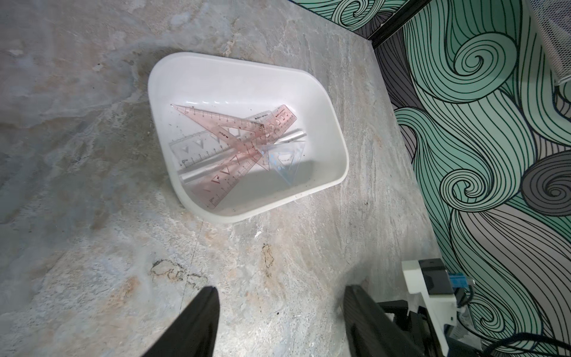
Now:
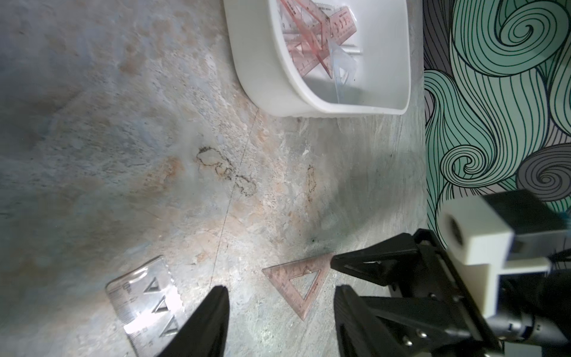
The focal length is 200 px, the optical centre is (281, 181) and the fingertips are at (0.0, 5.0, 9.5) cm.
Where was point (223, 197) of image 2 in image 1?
[176, 296]
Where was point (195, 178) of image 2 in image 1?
[150, 287]
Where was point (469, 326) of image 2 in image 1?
out of view
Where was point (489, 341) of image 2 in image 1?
out of view
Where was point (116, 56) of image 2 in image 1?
[89, 221]
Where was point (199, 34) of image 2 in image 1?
[149, 181]
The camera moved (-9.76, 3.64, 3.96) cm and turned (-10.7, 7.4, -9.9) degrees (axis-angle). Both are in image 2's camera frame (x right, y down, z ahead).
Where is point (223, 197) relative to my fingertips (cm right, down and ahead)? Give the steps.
In image 1: (176, 296)
Lens distortion: small
Without the rotation = (176, 296) rotated by (10.7, -7.4, 9.9) degrees = (135, 237)
Shift in x = 135 − 223 = -88 px
Pixels from centre = 135 − 281 = -146 px
Depth = (focal length × move right − pixels from centre × move ahead) ÷ shift = (200 × (-9.76) − (-146) × 3.96) ÷ (-88) = (-1952 − (-578.16)) ÷ (-88) = -1373.84 ÷ (-88) = 15.6 cm
Right of the camera = (x − centre x) × depth ÷ focal length = (223 − 281) × 15.6 ÷ 200 = -4.5 cm
Down from the camera = (y − centre y) × depth ÷ focal length = (197 − 181) × 15.6 ÷ 200 = 1.2 cm
Offset = (right, down, depth) − fingertips = (-4.5, 1.2, 15.6) − (0.0, 5.0, 9.5) = (-4.5, -3.8, 6.1) cm
Between the fingers? no
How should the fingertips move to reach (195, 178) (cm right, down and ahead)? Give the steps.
In image 1: (150, 287)
Lens distortion: small
Without the rotation = (150, 287) rotated by (10.7, -7.4, 9.9) degrees = (107, 225)
Shift in x = 107 − 195 = -88 px
Pixels from centre = 107 − 281 = -174 px
Depth = (focal length × move right − pixels from centre × move ahead) ÷ shift = (200 × (-9.76) − (-174) × 3.96) ÷ (-88) = (-1952 − (-689.04)) ÷ (-88) = -1262.96 ÷ (-88) = 14.4 cm
Right of the camera = (x − centre x) × depth ÷ focal length = (195 − 281) × 14.4 ÷ 200 = -6.2 cm
Down from the camera = (y − centre y) × depth ÷ focal length = (178 − 181) × 14.4 ÷ 200 = -0.2 cm
Offset = (right, down, depth) − fingertips = (-6.2, -0.2, 14.4) − (0.0, 5.0, 9.5) = (-6.2, -5.2, 4.9) cm
Between the fingers? no
